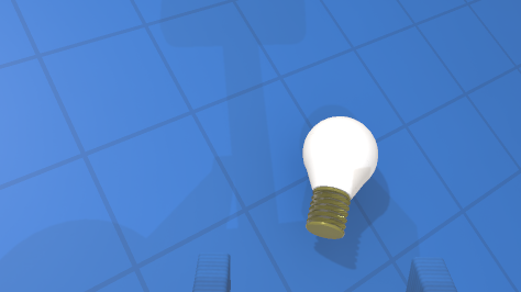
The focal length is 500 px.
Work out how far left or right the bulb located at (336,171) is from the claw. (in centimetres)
Right 1.6 centimetres.

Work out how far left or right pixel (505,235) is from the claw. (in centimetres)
Right 10.8 centimetres.

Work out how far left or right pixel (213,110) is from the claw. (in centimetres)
Left 3.9 centimetres.

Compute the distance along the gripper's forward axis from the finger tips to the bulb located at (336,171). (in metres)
0.078 metres.

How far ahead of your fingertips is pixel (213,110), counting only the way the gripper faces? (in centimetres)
11.3 centimetres.

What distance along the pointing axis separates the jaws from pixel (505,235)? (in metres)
0.102 metres.

